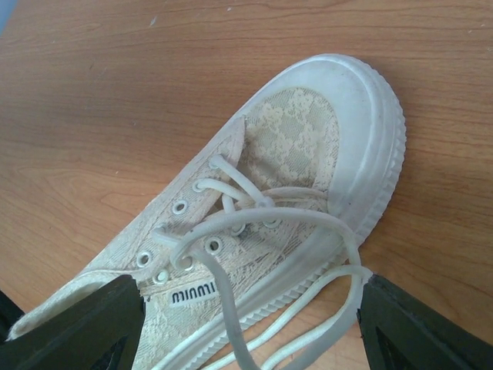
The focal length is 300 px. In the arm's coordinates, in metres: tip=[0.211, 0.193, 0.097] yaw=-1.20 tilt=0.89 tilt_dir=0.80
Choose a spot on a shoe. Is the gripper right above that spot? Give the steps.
Shoe: pixel (300, 212)
Going straight down, the gripper lands at: (317, 292)
Error right in the picture ≈ 0.011 m (as if seen from straight overhead; perspective puts the point's pixel left of the landing spot)
Error up in the picture ≈ 0.029 m
Picture right, in the arm's axes = (cos(yaw), sin(yaw)) = (cos(-1.20), sin(-1.20)) = (0.362, -0.932)
Picture up, in the arm's axes = (-sin(yaw), cos(yaw)) = (0.932, 0.362)
Move = error right × picture right + error up × picture up = 0.011 × (0.362, -0.932) + 0.029 × (0.932, 0.362) = (0.031, 0.000) m
Target = tip + move = (0.211, 0.193) + (0.031, 0.000) = (0.242, 0.193) m
Distance to move = √(0.031² + 0.000²) = 0.031 m
Lined up (within 0.02 m)? 0.031 ≥ 0.02, so no
